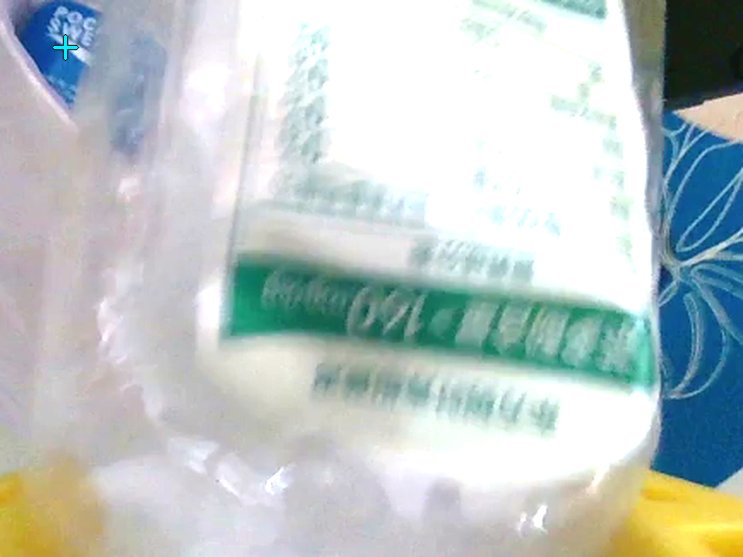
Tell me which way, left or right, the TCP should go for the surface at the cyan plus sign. left
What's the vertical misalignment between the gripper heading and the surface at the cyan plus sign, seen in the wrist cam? up by 2.5 cm
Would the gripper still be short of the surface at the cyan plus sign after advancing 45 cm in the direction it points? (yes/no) no
